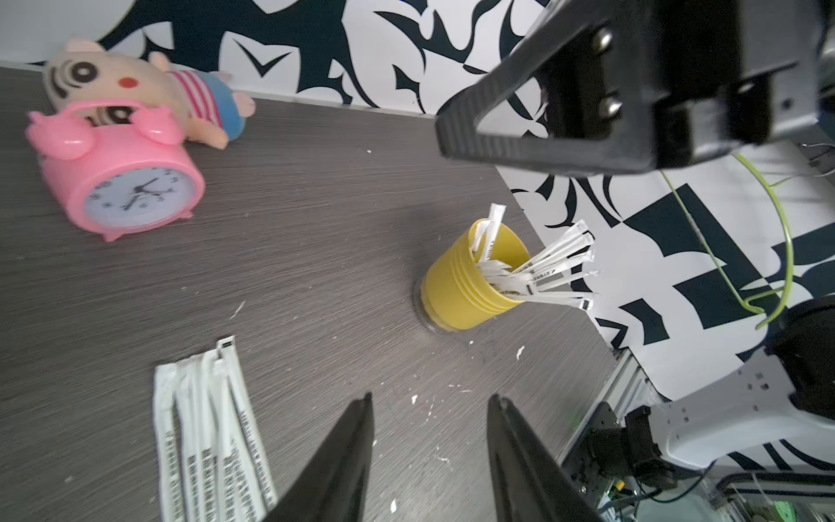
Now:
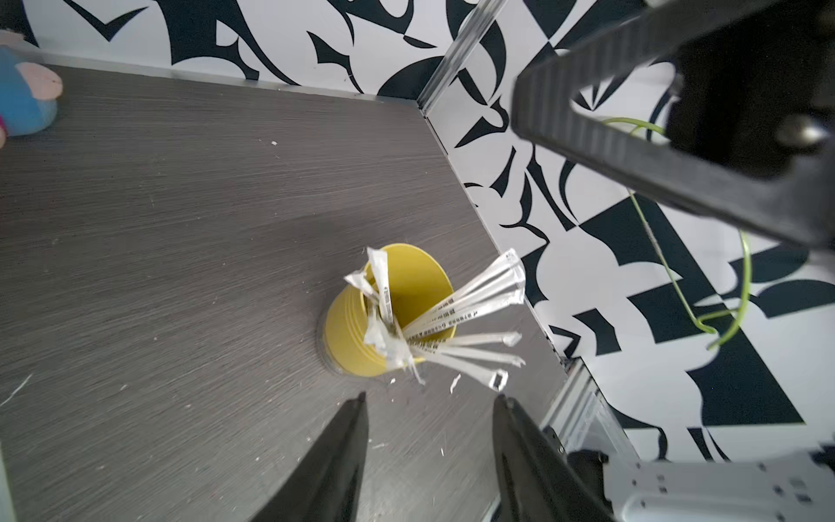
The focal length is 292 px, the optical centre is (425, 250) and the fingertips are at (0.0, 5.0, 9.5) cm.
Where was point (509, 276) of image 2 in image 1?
[580, 240]
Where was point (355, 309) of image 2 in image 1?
[464, 262]
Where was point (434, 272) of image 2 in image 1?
[514, 244]
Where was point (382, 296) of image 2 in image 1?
[487, 251]
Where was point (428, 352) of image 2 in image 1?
[525, 295]
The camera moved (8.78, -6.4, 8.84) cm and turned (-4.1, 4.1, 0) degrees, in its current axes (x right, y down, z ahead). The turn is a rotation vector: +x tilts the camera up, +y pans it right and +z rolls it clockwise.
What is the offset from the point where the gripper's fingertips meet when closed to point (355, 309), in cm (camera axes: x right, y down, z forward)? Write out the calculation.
Same point in image 1: (464, 262)
Lens distortion: small
Without the rotation = (464, 262) rotated by (4.1, -4.1, 0) degrees = (443, 241)
Parallax in x = 443 − 355 = 88 px
Pixels from centre = 443 − 425 = 18 px
Depth = (focal length × move right − pixels from centre × move ahead) / parallax = (292 × 8.78 − 18 × 8.84) / 88 = (2563.76 − 159.12) / 88 = 2404.64 / 88 = 27.3 cm
Right of the camera ≈ -6.5 cm
Down from the camera ≈ 5.1 cm
From the fingertips = (right, down, depth) − fingertips = (-6.5, 5.1, 27.3) − (0.0, 5.0, 9.5) = (-6.5, 0.1, 17.8) cm
Between the fingers? no
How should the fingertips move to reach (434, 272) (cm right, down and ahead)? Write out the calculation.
Same point in image 1: (514, 244)
Lens distortion: small
Without the rotation = (514, 244) rotated by (4.1, -4.1, 0) degrees = (492, 223)
Parallax in x = 492 − 434 = 58 px
Pixels from centre = 492 − 425 = 67 px
Depth = (focal length × move right − pixels from centre × move ahead) / parallax = (292 × 8.78 − 67 × 8.84) / 58 = (2563.76 − 592.28) / 58 = 1971.48 / 58 = 34.0 cm
Right of the camera ≈ 1.0 cm
Down from the camera ≈ 2.4 cm
From the fingertips = (right, down, depth) − fingertips = (1.0, 2.4, 34.0) − (0.0, 5.0, 9.5) = (1.0, -2.6, 24.5) cm
Between the fingers? no
